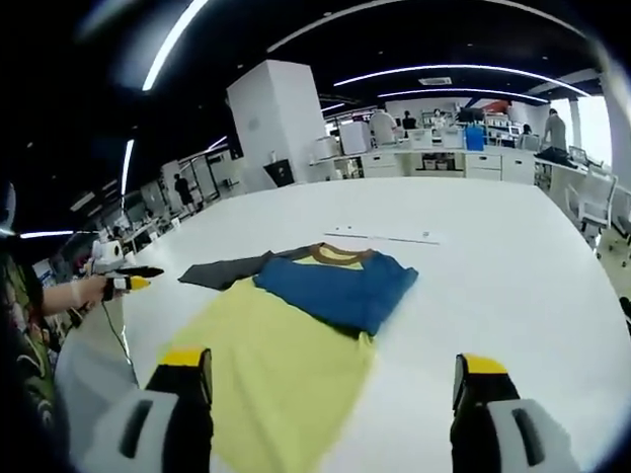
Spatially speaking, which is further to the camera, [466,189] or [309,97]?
[309,97]

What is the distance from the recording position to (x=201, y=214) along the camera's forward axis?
1519mm

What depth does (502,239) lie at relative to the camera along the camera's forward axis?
0.331 metres

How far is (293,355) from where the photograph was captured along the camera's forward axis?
243 millimetres

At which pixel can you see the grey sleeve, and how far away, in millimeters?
(222, 268), 532 millimeters

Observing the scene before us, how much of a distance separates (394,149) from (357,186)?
1.567 meters

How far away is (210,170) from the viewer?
5192 millimetres

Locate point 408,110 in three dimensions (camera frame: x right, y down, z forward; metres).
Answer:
(2.747, -3.922, 5.251)

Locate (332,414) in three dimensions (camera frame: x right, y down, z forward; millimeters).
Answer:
(14, 178, 158)

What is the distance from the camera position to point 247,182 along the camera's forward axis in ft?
10.988

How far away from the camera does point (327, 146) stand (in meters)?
2.470

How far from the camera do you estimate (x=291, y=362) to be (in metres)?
0.233

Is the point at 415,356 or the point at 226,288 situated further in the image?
the point at 226,288

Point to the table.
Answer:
(521, 280)

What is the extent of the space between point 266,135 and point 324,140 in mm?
876

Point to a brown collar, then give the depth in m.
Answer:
(338, 255), 0.443 m

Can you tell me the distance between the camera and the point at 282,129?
2551 mm

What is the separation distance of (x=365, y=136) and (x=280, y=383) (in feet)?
8.360

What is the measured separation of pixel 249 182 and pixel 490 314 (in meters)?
3.533

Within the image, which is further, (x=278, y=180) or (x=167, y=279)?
(x=278, y=180)
